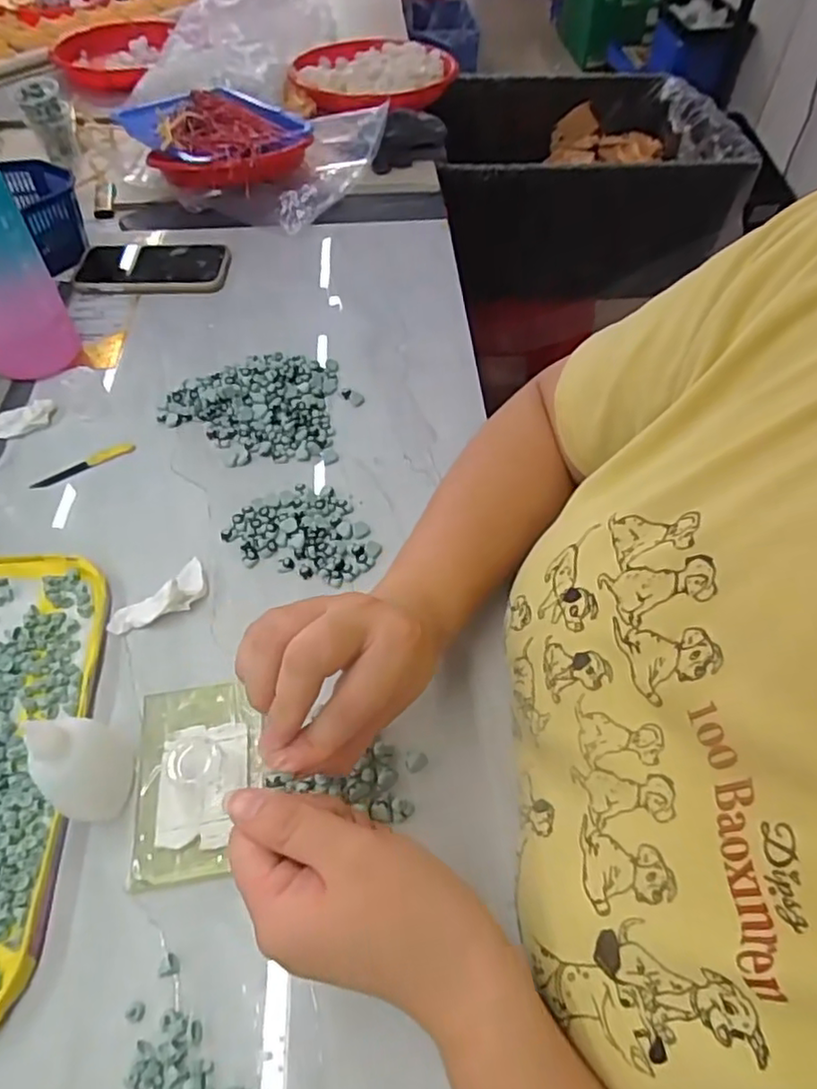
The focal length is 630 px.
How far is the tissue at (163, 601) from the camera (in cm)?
41.7
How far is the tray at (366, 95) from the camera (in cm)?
95.5
